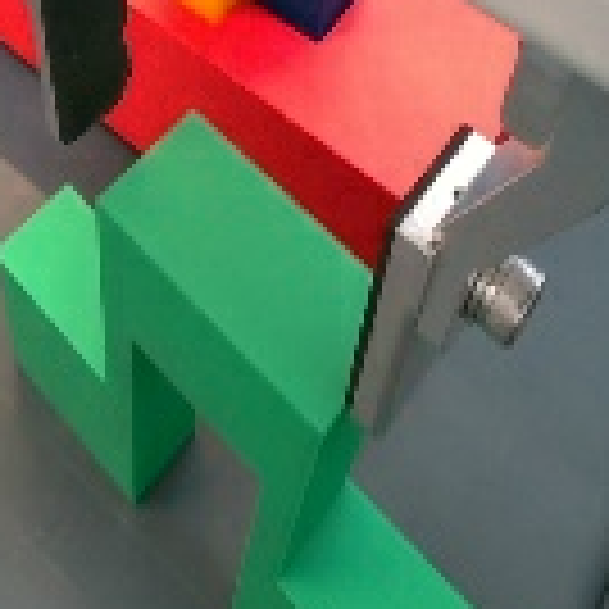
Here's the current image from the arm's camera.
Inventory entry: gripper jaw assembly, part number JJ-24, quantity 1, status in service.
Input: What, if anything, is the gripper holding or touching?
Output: The gripper's right jaw appears to be touching a green angular object.
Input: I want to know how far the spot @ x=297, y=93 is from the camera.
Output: Estimated at 24.1 centimetres.
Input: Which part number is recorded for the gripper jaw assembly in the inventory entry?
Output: Part number JJ-24.
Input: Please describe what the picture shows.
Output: The picture shows a close view of gripper jaws around an angular green object on a grey surface, with a large red block behind it and parts of a yellow-orange and a dark blue object at the top.
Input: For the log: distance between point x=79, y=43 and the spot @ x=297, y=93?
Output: About 9.5 centimetres apart.
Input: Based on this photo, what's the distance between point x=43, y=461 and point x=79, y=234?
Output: About 5.9 centimetres.
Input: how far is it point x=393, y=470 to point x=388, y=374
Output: Somewhere around 12.3 centimetres.
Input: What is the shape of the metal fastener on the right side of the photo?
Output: The metal fastener has a cylindrical head.
